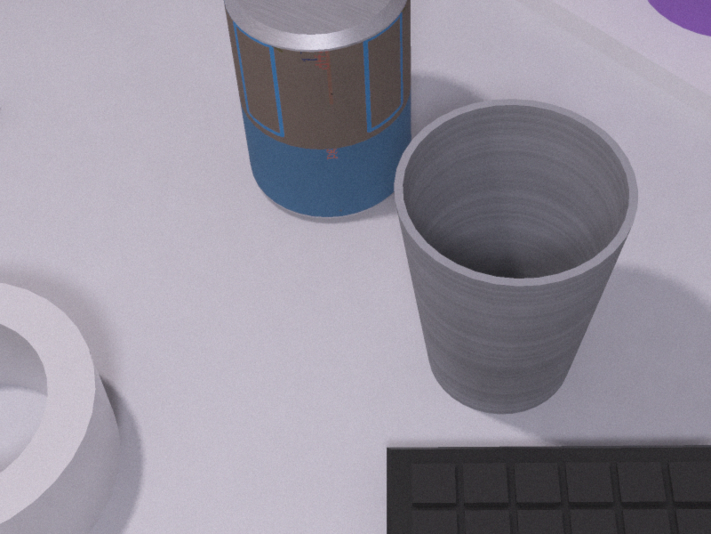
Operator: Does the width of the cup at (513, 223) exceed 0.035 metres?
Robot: yes
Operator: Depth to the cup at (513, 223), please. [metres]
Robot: 0.494 metres.
